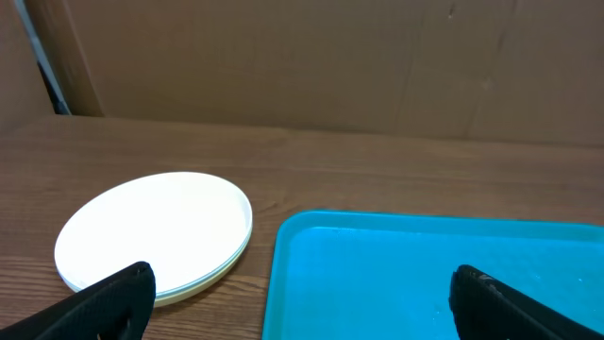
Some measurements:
How far is the tray seen at (396, 274) from me, looking through this camera?
A) 913 millimeters B) 178 millimeters C) 307 millimeters D) 530 millimeters
C) 307 millimeters
Can you tell how far the plates seen at (156, 231) is from the camera?
A) 172 millimeters B) 88 millimeters C) 336 millimeters
C) 336 millimeters
What's the as-the-crow-flies distance from the tray seen at (396, 274) to the plates seen at (156, 231)?
A) 543 millimeters B) 260 millimeters C) 1132 millimeters D) 2359 millimeters
B) 260 millimeters
Taking 700 millimeters as the threshold, is the spot at (500, 66) beyond it from the camera?
A) Yes B) No
B) No
Which of the spot at (481, 297) and the spot at (56, 26) is at the front, depth-wise?
A) the spot at (56, 26) B) the spot at (481, 297)
B) the spot at (481, 297)
What's the spatial distance between the spot at (481, 297) and the spot at (333, 176)?
A) 91 millimeters B) 809 millimeters C) 391 millimeters D) 189 millimeters
C) 391 millimeters
how far behind the spot at (333, 176), depth-wise, is the spot at (33, 62)?
A) 338 millimeters B) 143 millimeters C) 219 millimeters D) 93 millimeters
B) 143 millimeters
Estimate the camera's range to the spot at (453, 228).
A) 365 millimeters B) 563 millimeters
A) 365 millimeters
